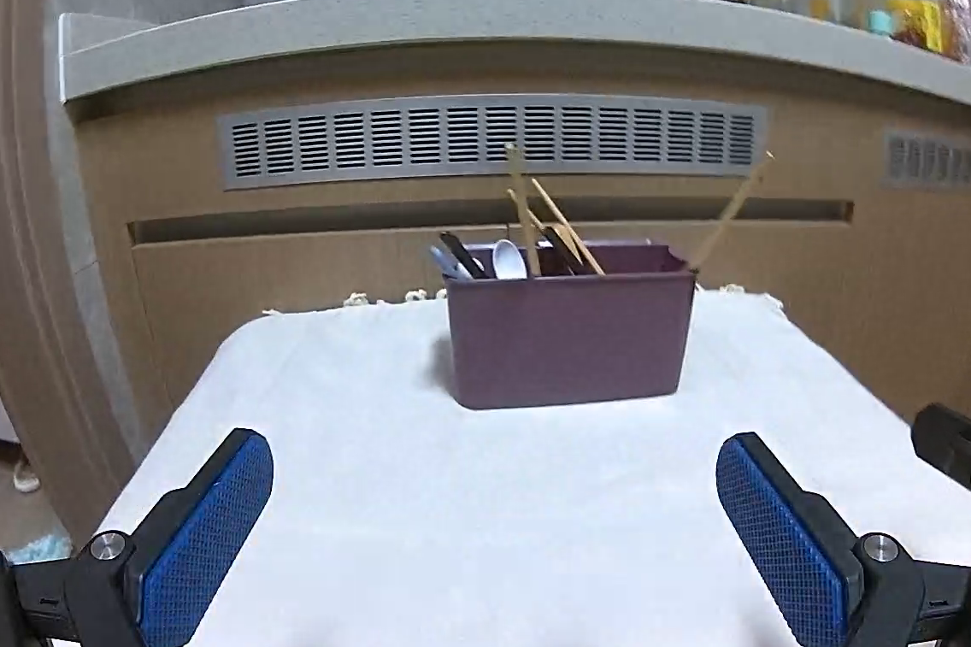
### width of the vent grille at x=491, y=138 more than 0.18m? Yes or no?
no

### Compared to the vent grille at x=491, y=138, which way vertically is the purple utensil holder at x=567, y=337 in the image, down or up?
down

